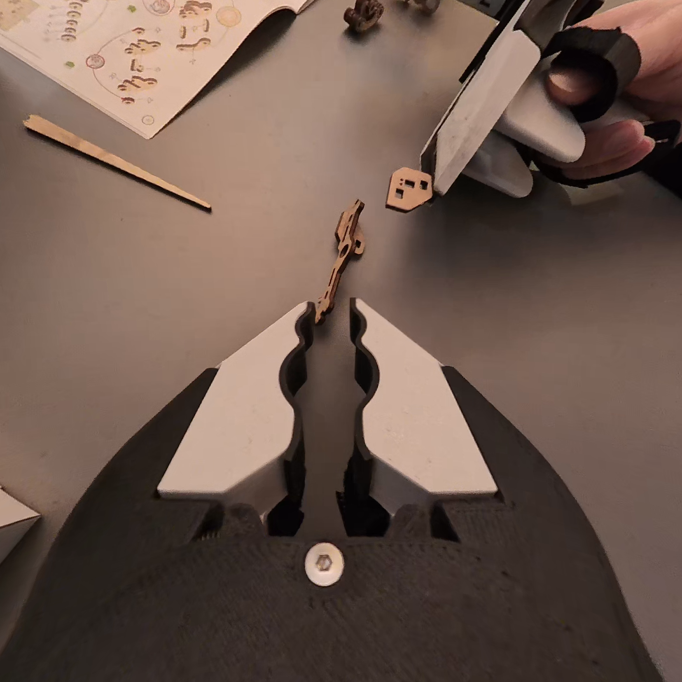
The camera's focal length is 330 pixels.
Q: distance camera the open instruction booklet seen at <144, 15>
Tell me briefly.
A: About 19.5 centimeters from the camera.
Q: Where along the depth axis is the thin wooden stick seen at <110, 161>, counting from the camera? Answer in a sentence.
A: It's 16.8 centimeters away.
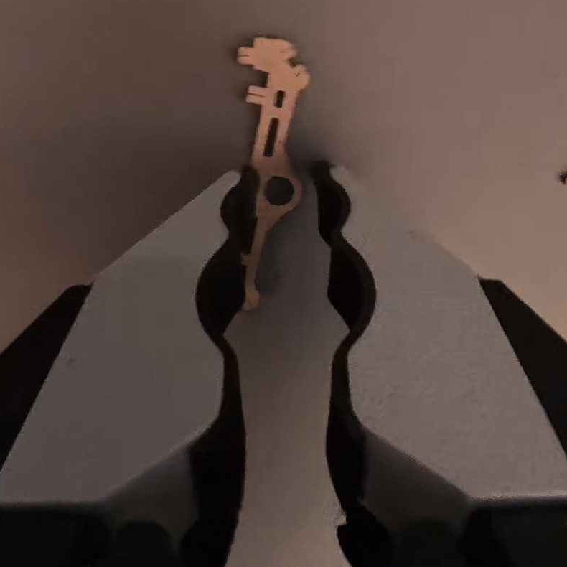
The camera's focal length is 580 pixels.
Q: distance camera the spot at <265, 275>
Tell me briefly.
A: About 16.1 centimeters from the camera.
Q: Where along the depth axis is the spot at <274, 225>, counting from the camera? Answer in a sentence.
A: It's 15.8 centimeters away.
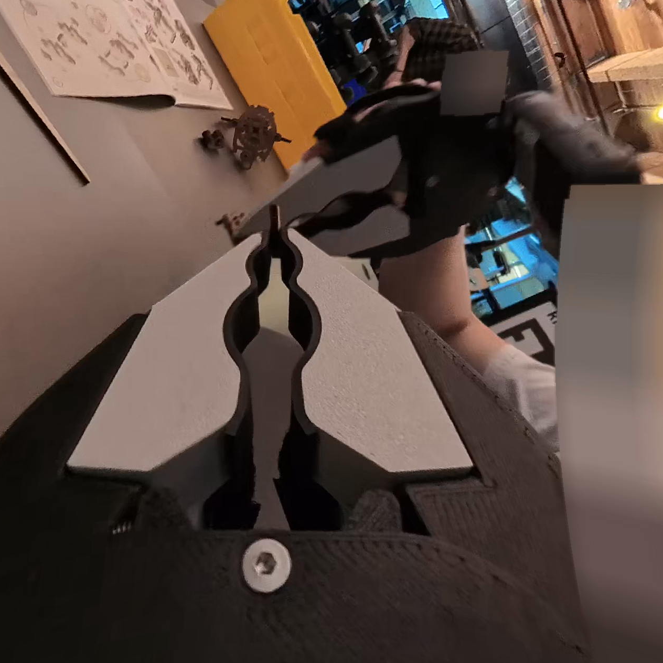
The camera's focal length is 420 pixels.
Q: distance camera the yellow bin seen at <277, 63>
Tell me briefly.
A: About 49.8 centimeters from the camera.
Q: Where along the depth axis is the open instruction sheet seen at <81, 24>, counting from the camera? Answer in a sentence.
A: It's 23.5 centimeters away.
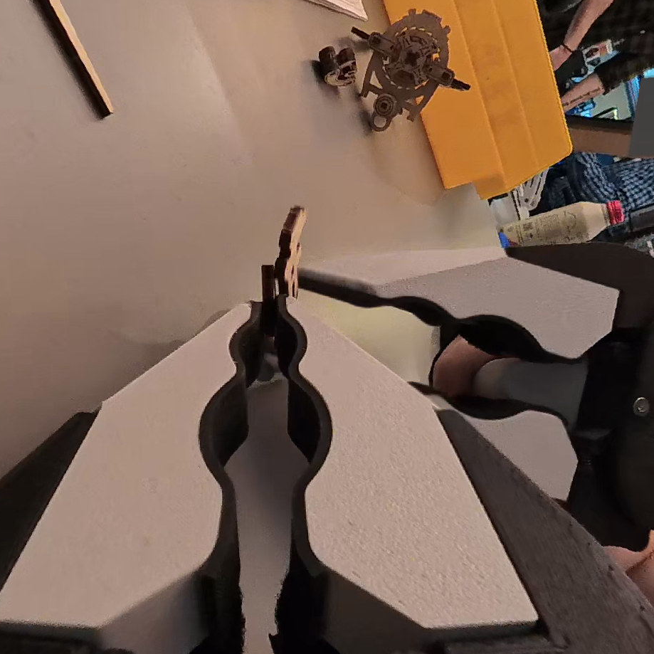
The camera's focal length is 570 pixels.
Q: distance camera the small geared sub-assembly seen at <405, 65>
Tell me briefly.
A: About 34.4 centimeters from the camera.
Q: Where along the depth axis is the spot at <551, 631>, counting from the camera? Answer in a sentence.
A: It's 6.5 centimeters away.
